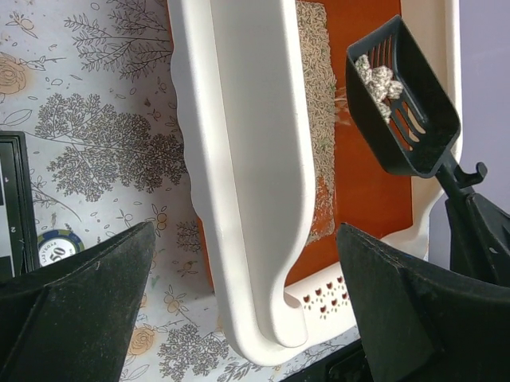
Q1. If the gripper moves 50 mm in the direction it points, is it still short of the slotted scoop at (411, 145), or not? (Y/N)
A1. Y

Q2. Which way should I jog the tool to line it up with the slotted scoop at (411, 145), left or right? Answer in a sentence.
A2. From the hand's current position, the slotted scoop at (411, 145) is to the right.

